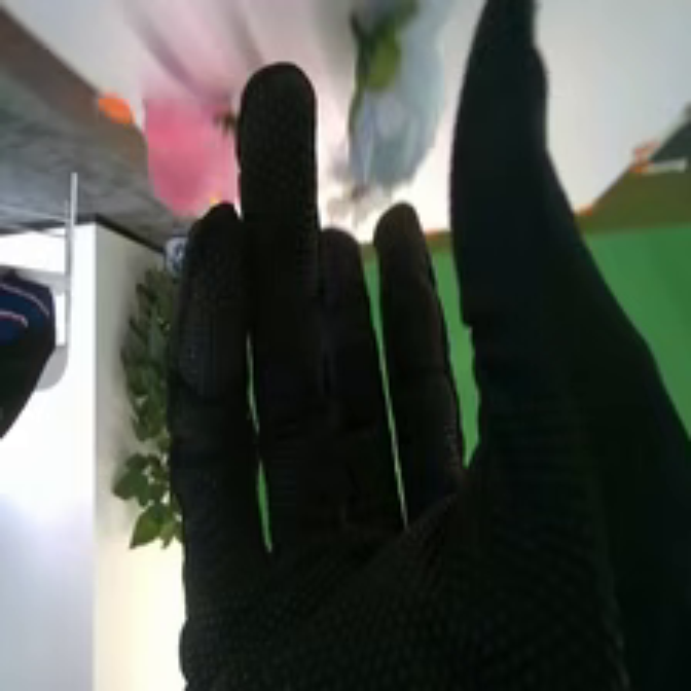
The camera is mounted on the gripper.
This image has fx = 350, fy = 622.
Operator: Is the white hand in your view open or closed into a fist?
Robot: The hand is open, but it is black, not white.
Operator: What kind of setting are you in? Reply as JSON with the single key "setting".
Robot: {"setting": "indoor room"}
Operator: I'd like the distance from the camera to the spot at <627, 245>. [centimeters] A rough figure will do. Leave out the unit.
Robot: 38
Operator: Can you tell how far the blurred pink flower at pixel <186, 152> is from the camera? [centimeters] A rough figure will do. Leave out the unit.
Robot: 16
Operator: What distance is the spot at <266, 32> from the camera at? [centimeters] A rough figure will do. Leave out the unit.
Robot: 14
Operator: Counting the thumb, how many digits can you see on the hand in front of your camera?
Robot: Five digits
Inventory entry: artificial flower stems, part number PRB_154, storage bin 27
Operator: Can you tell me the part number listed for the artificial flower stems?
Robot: PRB_154
